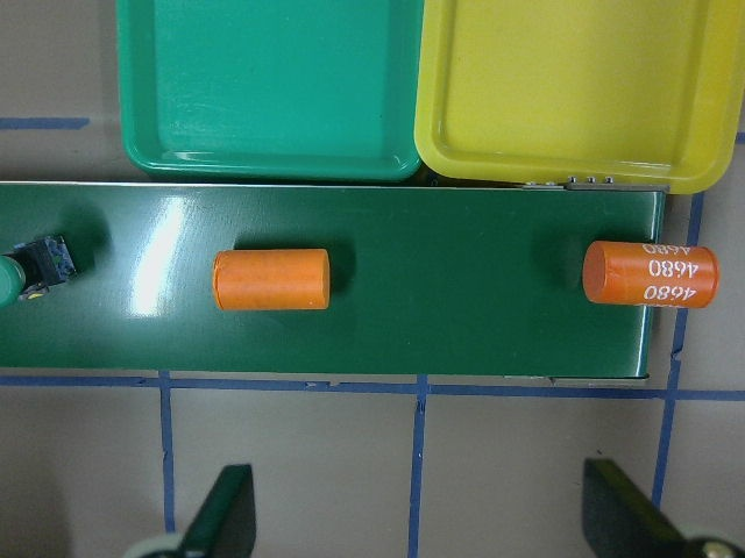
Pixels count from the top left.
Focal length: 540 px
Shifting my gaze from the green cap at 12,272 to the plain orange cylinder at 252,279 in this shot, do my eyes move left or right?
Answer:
right
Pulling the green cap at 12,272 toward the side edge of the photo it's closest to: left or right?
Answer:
left
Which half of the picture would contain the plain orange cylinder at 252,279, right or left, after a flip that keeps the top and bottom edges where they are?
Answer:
right
